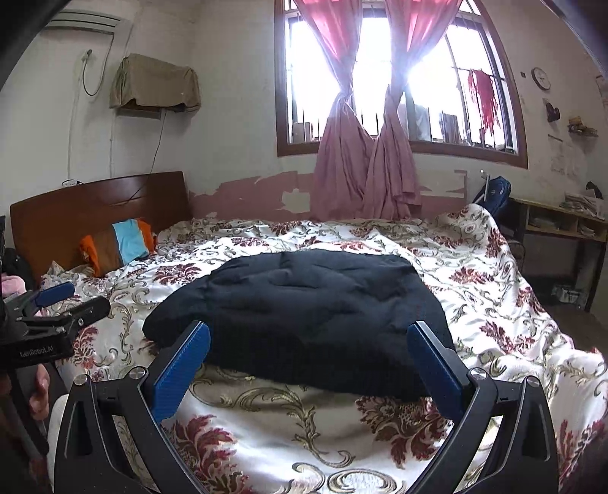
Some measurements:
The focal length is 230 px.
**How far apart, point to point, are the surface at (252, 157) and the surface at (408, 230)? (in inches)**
45.9

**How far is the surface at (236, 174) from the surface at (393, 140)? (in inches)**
44.4

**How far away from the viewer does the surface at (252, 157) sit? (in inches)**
60.9

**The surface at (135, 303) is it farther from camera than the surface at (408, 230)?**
No

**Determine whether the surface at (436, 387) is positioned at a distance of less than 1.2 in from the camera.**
No

